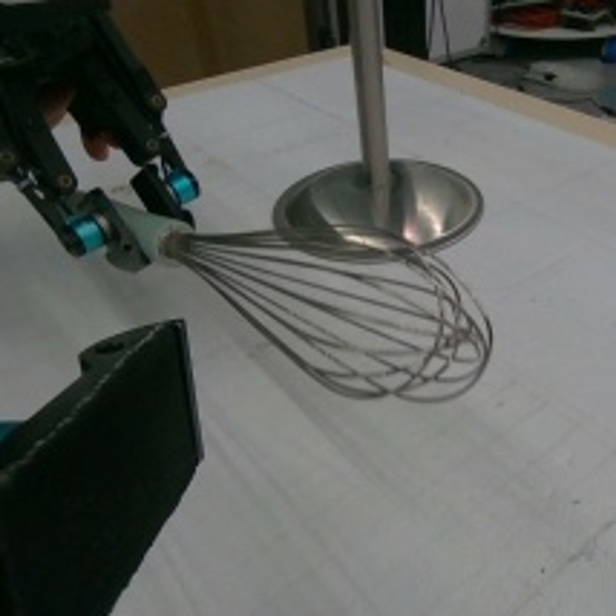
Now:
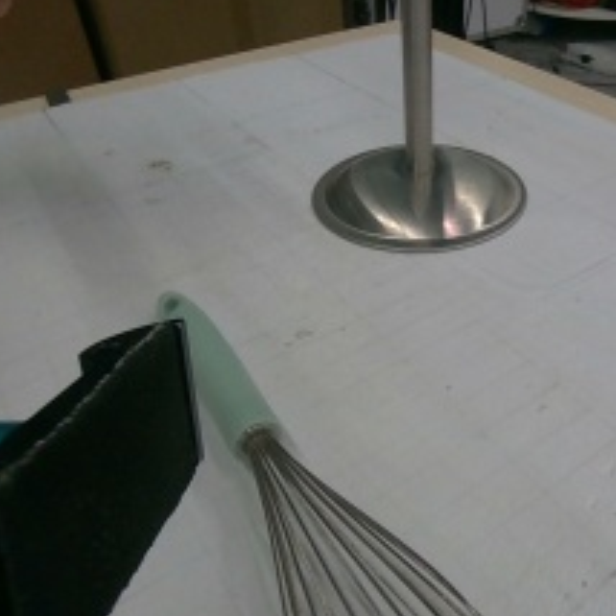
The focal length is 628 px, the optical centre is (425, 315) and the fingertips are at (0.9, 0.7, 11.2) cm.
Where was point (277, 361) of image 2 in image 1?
[238, 373]
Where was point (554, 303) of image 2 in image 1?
[511, 304]
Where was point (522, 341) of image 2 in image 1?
[480, 341]
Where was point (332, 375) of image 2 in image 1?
[293, 383]
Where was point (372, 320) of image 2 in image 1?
[333, 329]
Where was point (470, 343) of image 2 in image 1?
[430, 346]
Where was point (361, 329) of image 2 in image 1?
[322, 337]
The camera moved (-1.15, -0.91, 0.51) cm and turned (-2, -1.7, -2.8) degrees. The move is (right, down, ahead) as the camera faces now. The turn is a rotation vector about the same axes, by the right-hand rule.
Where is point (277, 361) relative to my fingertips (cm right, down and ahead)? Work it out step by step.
In image 1: (238, 373)
Lens distortion: small
Without the rotation = (238, 373) rotated by (2, 1.7, 2.8) degrees = (256, 342)
Shift in x = 256 - 277 = -21 px
Pixels from centre = 256 - 425 = -169 px
Depth = (focal length * move right - pixels from centre * move ahead) / shift = (628 * (-1.15) - (-169) * 0.51) / (-21) = (-722.2 - (-86.19)) / (-21) = -636.01 / (-21) = 30.3 cm
Right of the camera = (x - centre x) * depth / focal length = (277 - 425) * 30.3 / 628 = -7.1 cm
Down from the camera = (y - centre y) * depth / focal length = (361 - 315) * 30.3 / 628 = 2.2 cm
Offset = (right, down, depth) - fingertips = (-7.1, 2.2, 30.3) - (0.9, 0.7, 11.2) = (-8.0, 1.5, 19.1) cm
Between the fingers? no
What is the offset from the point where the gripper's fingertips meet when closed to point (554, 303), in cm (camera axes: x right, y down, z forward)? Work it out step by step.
In image 1: (511, 304)
Lens distortion: small
Without the rotation = (511, 304) rotated by (2, 1.7, 2.8) degrees = (531, 287)
Shift in x = 531 - 554 = -23 px
Pixels from centre = 531 - 425 = 106 px
Depth = (focal length * move right - pixels from centre * move ahead) / shift = (628 * (-1.15) - 106 * 0.51) / (-23) = (-722.2 - 54.06) / (-23) = -776.26 / (-23) = 33.8 cm
Right of the camera = (x - centre x) * depth / focal length = (554 - 425) * 33.8 / 628 = 6.9 cm
Down from the camera = (y - centre y) * depth / focal length = (303 - 315) * 33.8 / 628 = -0.6 cm
Offset = (right, down, depth) - fingertips = (6.9, -0.6, 33.8) - (0.9, 0.7, 11.2) = (6.0, -1.3, 22.6) cm
Between the fingers? no
